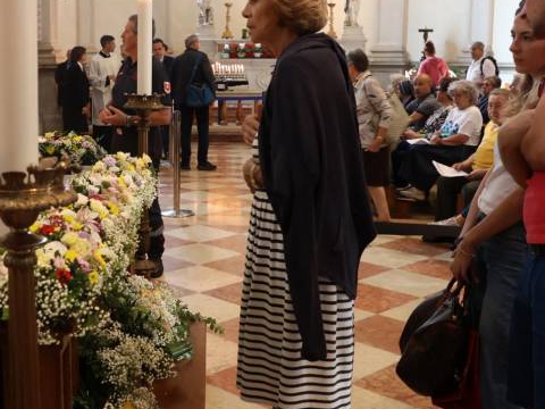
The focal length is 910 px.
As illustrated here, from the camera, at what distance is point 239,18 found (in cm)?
2215

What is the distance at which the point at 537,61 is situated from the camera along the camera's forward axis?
2681mm

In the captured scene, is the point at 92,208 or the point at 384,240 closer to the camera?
the point at 92,208

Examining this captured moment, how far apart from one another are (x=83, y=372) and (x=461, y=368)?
140 centimetres

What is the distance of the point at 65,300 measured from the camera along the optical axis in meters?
2.42

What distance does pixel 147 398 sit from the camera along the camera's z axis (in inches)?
133

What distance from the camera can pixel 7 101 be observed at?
1.72m

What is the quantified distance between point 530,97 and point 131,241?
5.46ft

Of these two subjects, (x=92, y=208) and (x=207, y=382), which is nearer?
(x=92, y=208)

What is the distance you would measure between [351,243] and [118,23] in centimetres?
1663

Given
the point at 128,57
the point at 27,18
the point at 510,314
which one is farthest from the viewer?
the point at 128,57

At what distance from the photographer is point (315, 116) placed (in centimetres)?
274

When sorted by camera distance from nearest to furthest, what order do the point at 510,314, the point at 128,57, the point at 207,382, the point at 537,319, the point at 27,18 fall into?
the point at 27,18
the point at 537,319
the point at 510,314
the point at 207,382
the point at 128,57

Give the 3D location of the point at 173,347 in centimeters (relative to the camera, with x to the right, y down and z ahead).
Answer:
(-44, 63, 399)

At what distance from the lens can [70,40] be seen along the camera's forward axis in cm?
1546

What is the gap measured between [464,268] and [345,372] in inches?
20.1

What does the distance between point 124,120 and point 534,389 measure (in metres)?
4.43

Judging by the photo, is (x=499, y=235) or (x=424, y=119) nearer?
(x=499, y=235)

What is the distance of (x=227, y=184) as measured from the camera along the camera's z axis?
37.9 feet

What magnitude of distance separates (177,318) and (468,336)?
68.0 inches

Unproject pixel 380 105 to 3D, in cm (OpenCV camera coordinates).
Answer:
(94, -87, 821)

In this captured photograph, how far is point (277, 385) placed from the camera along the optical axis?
119 inches

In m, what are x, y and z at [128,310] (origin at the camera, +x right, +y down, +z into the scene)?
(-0.61, 0.45, 3.80)
